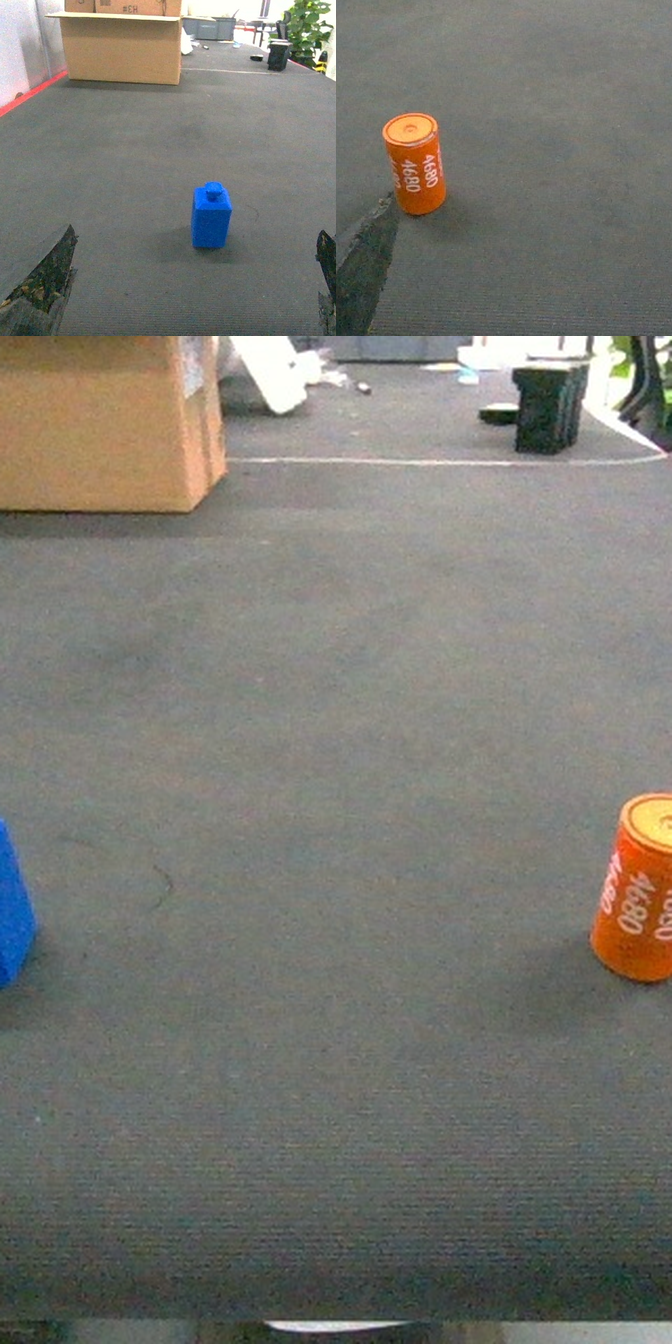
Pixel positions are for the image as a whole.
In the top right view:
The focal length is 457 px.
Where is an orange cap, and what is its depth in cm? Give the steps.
Location: (414, 165)
Edges: (406, 113), (429, 213)
Size in the image = √((429 - 406)² + (213 - 113)²) = 103 px
Physical size ≈ 9.2 cm
Depth = focal length × physical size / size in the image = 457 × 9.2 / 103 = 40.8 cm
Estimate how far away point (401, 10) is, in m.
0.898
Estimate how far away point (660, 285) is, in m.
0.350
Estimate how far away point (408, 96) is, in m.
0.592
